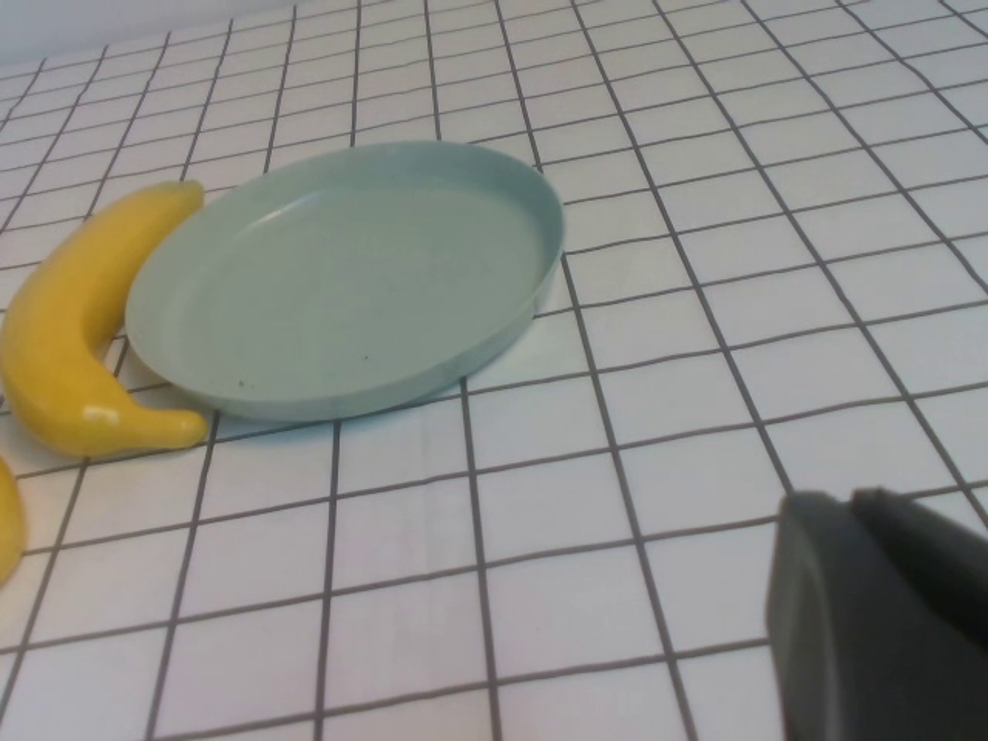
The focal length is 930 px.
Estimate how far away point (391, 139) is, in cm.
53.0
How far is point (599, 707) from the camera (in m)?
0.250
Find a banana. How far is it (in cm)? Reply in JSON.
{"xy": [67, 309], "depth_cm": 38.7}
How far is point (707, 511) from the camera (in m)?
0.293
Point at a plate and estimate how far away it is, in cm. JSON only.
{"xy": [351, 281], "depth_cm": 41.9}
